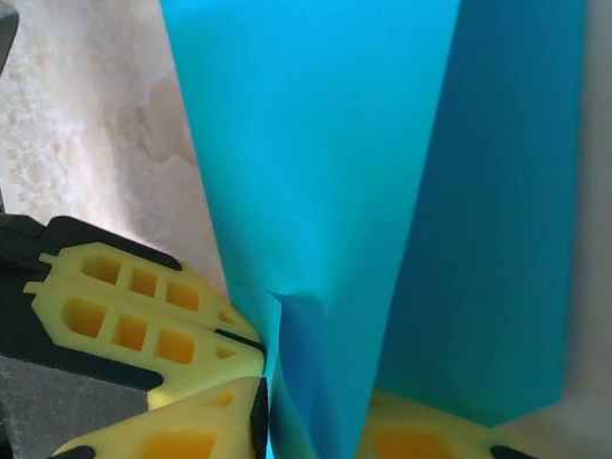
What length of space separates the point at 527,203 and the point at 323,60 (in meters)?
0.040

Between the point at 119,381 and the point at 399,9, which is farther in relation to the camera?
the point at 119,381

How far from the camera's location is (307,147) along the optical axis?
9.0cm

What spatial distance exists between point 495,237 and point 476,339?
18 mm

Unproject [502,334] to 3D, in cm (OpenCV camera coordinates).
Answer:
(3.1, 1.6, 7.2)

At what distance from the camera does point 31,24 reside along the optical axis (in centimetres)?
23.6

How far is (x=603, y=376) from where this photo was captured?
6.6 cm

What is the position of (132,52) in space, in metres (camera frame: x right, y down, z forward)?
(-0.060, -0.061, 0.154)

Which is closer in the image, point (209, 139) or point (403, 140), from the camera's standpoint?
point (403, 140)

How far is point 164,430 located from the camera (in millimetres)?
69

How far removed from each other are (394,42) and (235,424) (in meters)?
0.063

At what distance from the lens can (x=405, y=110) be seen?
0.069 metres

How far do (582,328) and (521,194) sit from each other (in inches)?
0.86

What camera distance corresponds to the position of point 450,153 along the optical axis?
0.068 meters

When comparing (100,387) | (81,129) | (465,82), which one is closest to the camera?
(465,82)

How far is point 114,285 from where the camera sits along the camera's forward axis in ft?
0.394

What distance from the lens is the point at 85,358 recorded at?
99mm

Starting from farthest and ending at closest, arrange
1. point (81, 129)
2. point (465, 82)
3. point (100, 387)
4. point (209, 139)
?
point (81, 129) > point (209, 139) > point (100, 387) > point (465, 82)

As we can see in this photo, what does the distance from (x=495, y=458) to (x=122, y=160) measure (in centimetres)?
17.1

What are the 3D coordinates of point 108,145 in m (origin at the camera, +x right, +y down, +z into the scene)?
(-0.086, -0.037, 0.195)

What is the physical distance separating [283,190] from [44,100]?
0.221 metres

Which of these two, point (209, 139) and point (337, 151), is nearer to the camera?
point (337, 151)

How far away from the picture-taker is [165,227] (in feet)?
0.561
